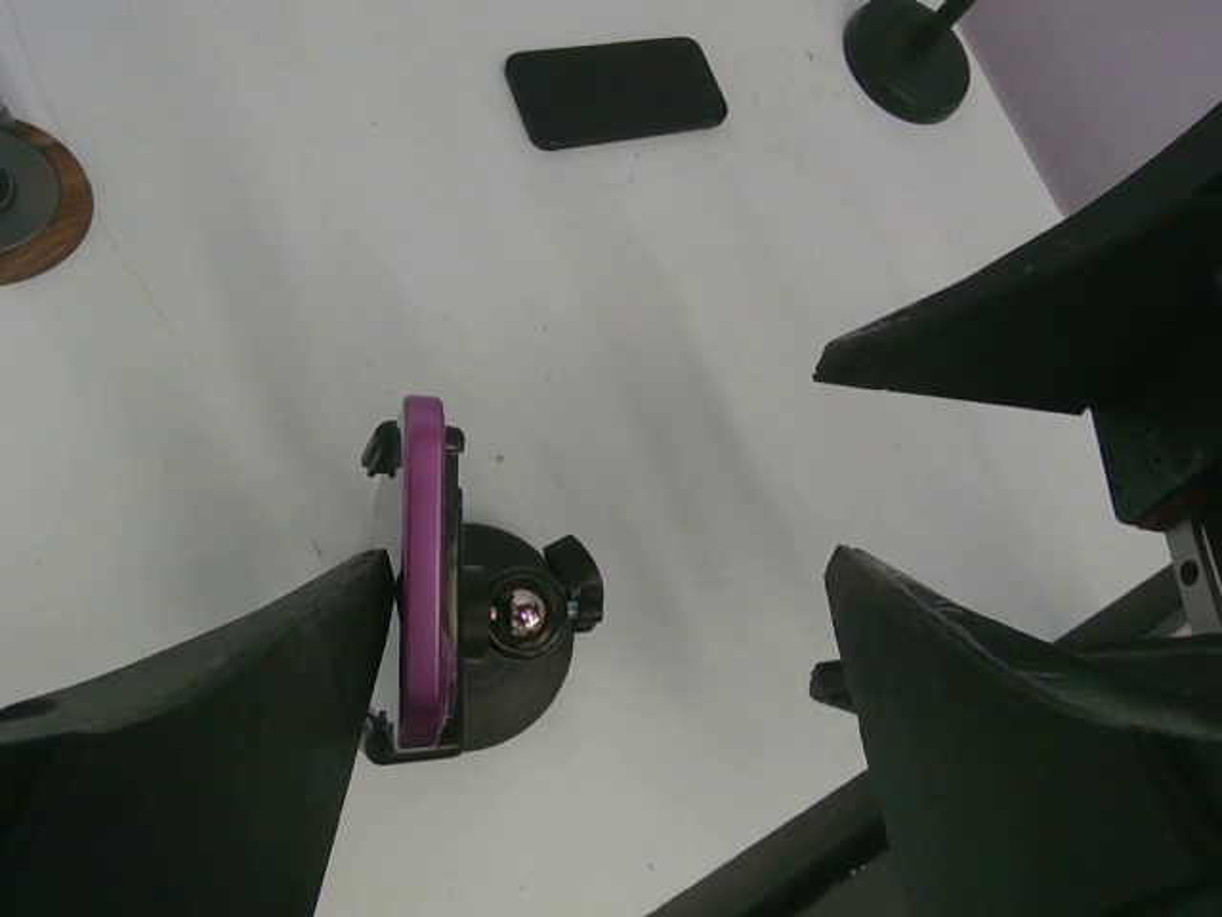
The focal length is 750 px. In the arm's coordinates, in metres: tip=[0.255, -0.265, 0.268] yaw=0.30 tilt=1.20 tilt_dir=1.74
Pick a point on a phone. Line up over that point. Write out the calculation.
Phone: at (596, 94)
Spot straight below the gripper: (525, 600)
Gap right in the image ≈ 0.069 m
Gap up in the image ≈ 0.349 m
Image right, in the arm's axes = (cos(yaw), sin(yaw)) = (cos(0.30), sin(0.30)) = (0.955, 0.296)
Image up, in the arm's axes = (-sin(yaw), cos(yaw)) = (-0.296, 0.955)
Move = gap right × image right + gap up × image up = 0.069 × (0.955, 0.296) + 0.349 × (-0.296, 0.955) = (-0.037, 0.354) m
Target = tip + move = (0.255, -0.265) + (-0.037, 0.354) = (0.218, 0.089) m
Distance to move = √((-0.037)² + 0.354²) = 0.356 m
Lined up before moving (within 0.02 m)? 0.356 ≥ 0.02, so no
